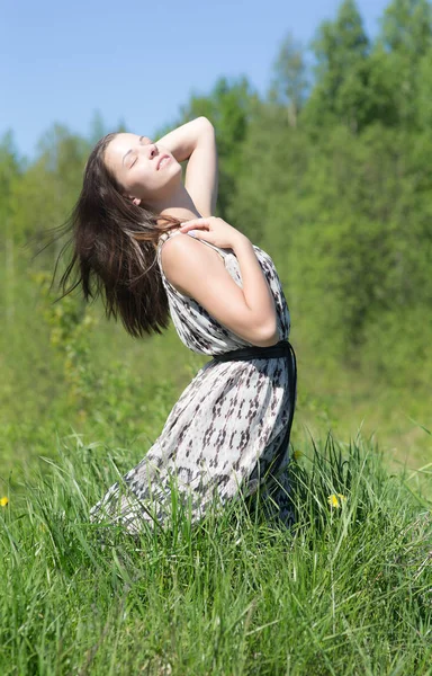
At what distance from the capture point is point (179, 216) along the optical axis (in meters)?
2.83

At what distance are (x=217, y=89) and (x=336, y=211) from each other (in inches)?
933

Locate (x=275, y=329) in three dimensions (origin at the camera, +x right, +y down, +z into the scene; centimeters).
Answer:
(17, -2, 249)

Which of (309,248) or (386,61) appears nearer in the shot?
(309,248)

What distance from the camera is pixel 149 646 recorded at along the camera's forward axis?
2.10 m

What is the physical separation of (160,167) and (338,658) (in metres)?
1.54

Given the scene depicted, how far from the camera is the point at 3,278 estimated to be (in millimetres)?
24422

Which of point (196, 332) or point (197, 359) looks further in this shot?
point (197, 359)

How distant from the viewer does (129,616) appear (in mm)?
2305

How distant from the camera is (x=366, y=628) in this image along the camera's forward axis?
2207 mm

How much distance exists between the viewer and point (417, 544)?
8.91 feet

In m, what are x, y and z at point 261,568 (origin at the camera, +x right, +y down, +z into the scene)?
(0.13, 0.65, 2.44)

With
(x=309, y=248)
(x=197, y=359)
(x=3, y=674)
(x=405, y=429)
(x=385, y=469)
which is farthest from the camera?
(x=309, y=248)

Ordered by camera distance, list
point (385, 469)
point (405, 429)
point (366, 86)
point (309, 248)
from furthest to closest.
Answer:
point (366, 86)
point (309, 248)
point (405, 429)
point (385, 469)

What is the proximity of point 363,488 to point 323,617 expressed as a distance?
29.9 inches

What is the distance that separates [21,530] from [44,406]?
8277mm

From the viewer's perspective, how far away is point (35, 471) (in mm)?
3359

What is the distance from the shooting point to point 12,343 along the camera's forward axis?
12.2m

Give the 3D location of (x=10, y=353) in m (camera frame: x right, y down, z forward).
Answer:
(-2.81, 0.21, 11.82)

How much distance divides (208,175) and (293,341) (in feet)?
50.1

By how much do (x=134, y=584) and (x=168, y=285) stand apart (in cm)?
92

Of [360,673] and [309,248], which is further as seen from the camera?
[309,248]

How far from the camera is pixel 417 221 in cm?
1978
